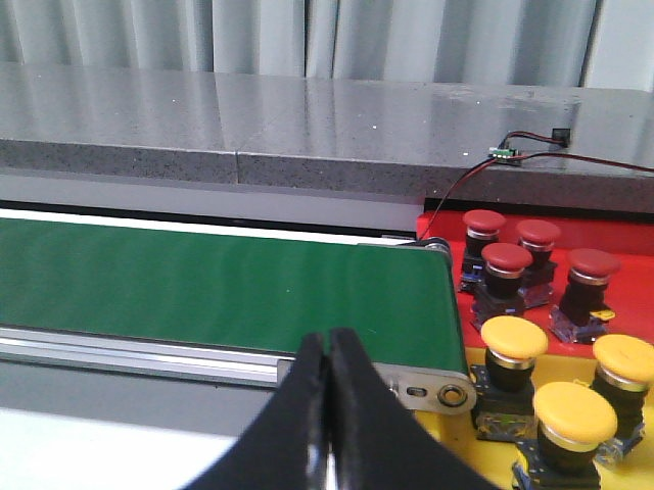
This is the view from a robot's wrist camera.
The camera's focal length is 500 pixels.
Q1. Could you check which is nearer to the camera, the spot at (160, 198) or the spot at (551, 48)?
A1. the spot at (160, 198)

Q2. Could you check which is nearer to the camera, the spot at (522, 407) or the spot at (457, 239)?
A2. the spot at (522, 407)

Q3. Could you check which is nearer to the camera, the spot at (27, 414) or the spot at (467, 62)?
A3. the spot at (27, 414)

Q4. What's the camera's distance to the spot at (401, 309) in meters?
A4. about 0.342m

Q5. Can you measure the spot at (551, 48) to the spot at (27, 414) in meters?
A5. about 1.081m

